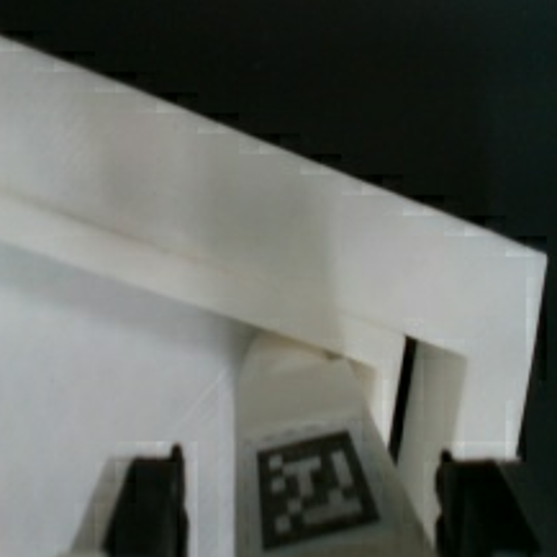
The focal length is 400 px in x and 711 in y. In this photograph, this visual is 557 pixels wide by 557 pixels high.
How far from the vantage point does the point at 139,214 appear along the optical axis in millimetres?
99

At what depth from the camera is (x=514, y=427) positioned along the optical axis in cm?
11.5

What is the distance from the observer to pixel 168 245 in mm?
100

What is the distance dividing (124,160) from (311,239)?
0.153ft

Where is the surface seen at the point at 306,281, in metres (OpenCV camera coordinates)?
(0.007, 0.000, 0.104)

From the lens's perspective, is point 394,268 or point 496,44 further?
point 496,44

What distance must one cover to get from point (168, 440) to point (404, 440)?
0.252ft

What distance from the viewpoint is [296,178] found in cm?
10.1

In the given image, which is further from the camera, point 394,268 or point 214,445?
point 214,445

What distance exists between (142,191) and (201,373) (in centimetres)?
4.4

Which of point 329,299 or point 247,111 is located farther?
point 247,111

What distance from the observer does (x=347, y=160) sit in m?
0.131

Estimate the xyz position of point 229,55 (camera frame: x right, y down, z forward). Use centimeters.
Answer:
(-1.5, -3.8, 12.4)

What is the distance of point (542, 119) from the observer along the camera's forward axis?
135mm

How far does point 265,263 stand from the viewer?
10.3cm

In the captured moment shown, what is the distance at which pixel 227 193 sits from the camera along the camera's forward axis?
10.0 cm

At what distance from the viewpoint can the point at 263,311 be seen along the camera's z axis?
0.342ft

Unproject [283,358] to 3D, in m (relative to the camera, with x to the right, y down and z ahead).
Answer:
(0.001, 0.013, 0.115)

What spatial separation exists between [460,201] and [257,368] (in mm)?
76

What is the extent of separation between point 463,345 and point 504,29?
63 mm
